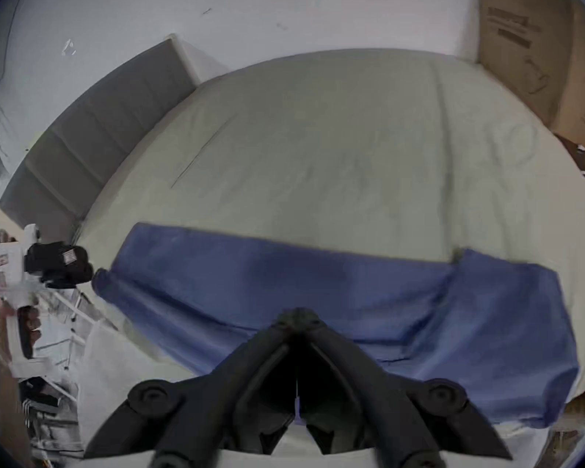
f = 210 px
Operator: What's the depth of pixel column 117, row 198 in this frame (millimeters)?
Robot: approx. 462 mm
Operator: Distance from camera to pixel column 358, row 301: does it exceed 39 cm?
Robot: no
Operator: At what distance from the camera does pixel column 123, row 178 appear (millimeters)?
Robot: approx. 529 mm
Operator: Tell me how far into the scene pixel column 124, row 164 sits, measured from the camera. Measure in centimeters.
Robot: approx. 60.5 cm
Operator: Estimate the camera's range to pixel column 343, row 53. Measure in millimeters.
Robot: approx. 618 mm
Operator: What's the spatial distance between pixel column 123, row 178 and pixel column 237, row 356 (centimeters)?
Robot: approx. 74.9 cm
